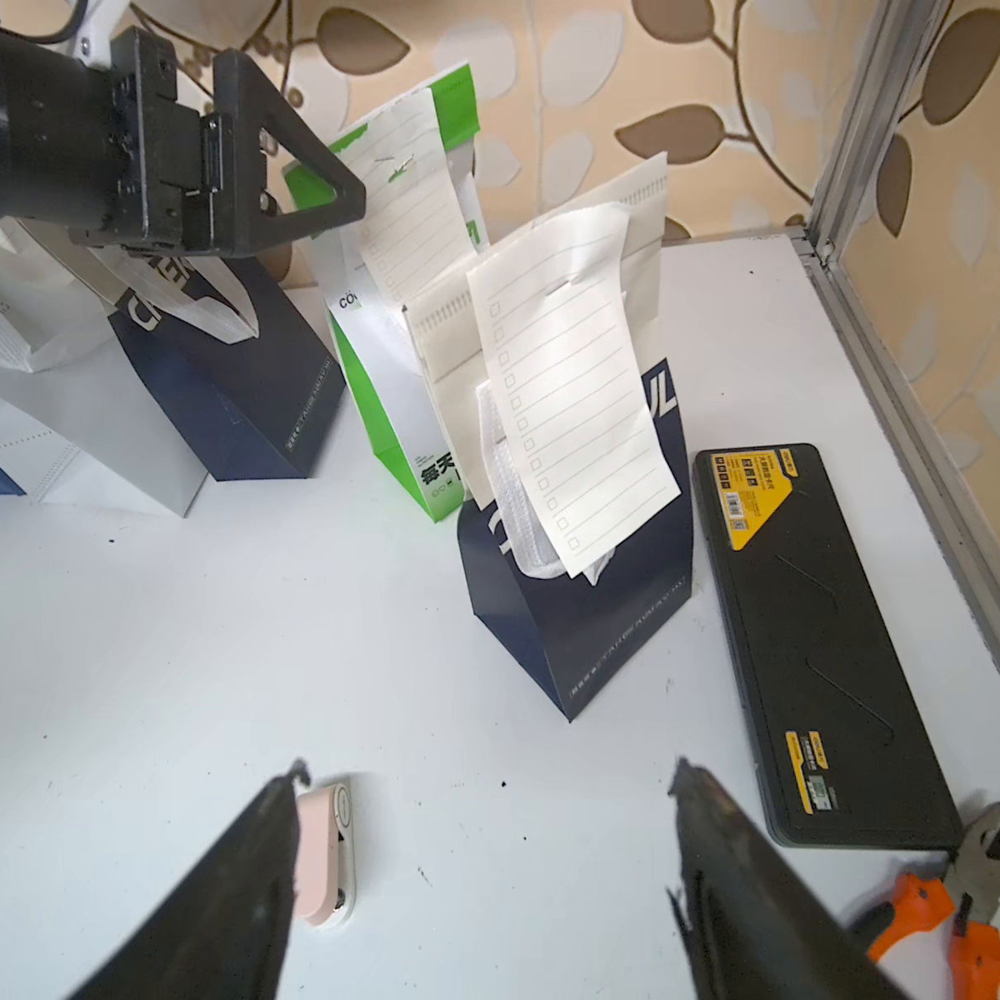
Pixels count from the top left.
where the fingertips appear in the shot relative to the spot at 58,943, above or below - above
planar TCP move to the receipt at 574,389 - 4.0cm to the right, 1.6cm up
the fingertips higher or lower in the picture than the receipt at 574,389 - lower
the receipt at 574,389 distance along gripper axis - 17.1cm
